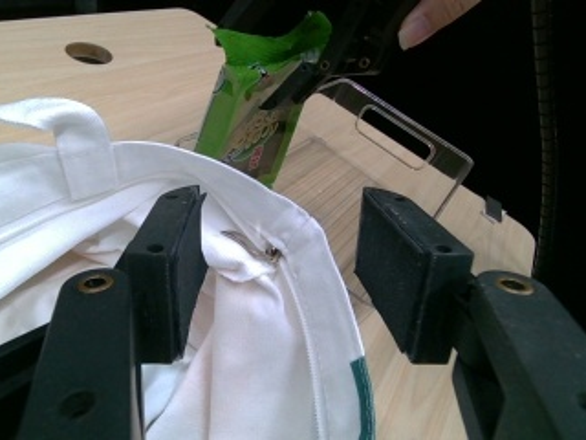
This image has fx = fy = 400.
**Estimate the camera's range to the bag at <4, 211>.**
16.5 cm

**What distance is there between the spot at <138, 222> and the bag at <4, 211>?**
6.2 cm

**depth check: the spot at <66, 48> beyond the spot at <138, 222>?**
yes

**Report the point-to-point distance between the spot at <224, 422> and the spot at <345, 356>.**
7.3 cm

